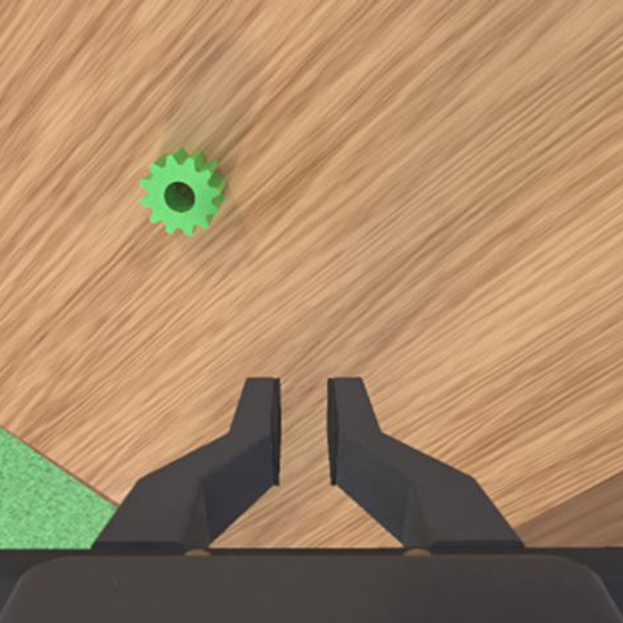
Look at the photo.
In the gripper's camera frame, the direction toward the gear near (171, 199) is up.
For the TCP to aim directly at pixel (399, 275), the required in-plane correction is 1.6 inches right and 0.1 inches up.
Before approaching pixel (257, 221), the arm must first move 0.7 inches left and 1.0 inches up.
